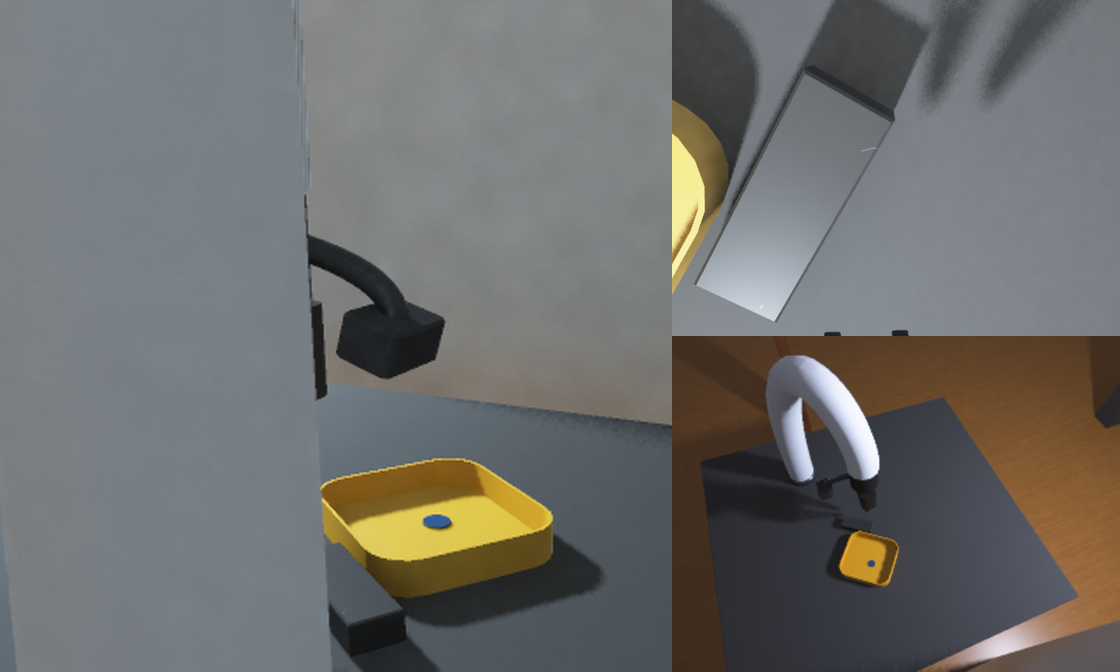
The block at (794,193) lies at roughly 0.160 m from the camera.
Of the two, the surface at (1074,275) and the surface at (757,99), the one nearest the camera is the surface at (757,99).
A string stretched from the block at (794,193) to the surface at (736,149) would measure 0.035 m.
Judging by eye, the surface at (736,149) is 0.176 m from the camera.
The surface at (1017,177) appears at a camera distance of 0.182 m.
